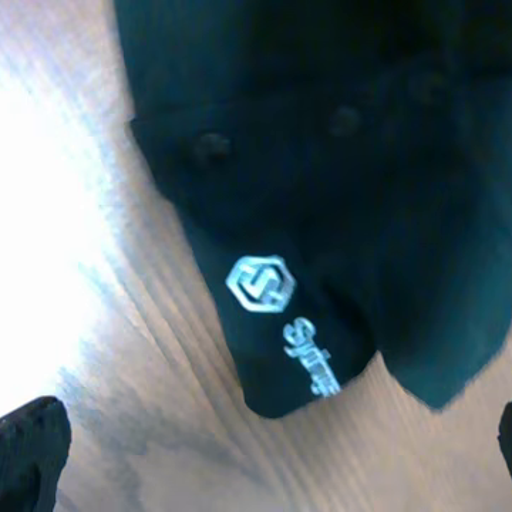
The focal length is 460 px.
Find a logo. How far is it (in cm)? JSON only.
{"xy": [259, 282], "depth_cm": 17.5}
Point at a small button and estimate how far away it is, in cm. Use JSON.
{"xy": [212, 144], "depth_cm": 16.7}
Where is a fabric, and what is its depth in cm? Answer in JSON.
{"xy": [373, 179], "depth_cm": 17.9}
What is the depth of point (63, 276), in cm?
18.4
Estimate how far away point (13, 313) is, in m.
0.182
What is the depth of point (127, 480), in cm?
22.5
